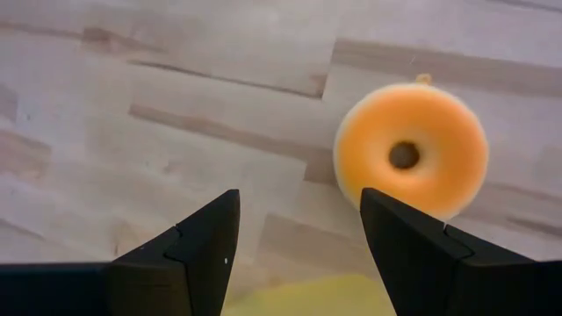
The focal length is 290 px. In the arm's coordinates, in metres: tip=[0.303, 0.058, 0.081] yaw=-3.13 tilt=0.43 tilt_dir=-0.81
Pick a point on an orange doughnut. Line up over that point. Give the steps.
Orange doughnut: at (412, 151)
Where the gripper would land: (333, 180)
Gap right in the picture ≈ 0.047 m
Gap up in the picture ≈ 0.018 m
Picture right, in the arm's axes = (cos(yaw), sin(yaw)) = (cos(-3.13), sin(-3.13)) = (-1.000, -0.012)
Picture up, in the arm's axes = (-sin(yaw), cos(yaw)) = (0.012, -1.000)
Move = gap right * picture right + gap up * picture up = 0.047 * (-1.000, -0.012) + 0.018 * (0.012, -1.000) = (-0.047, -0.019) m
Target = tip + move = (0.303, 0.058) + (-0.047, -0.019) = (0.256, 0.039) m
Distance to move = sqrt((-0.047)^2 + (-0.019)^2) = 0.051 m
Lined up already (within 0.02 m)? 0.051 >= 0.02, so no
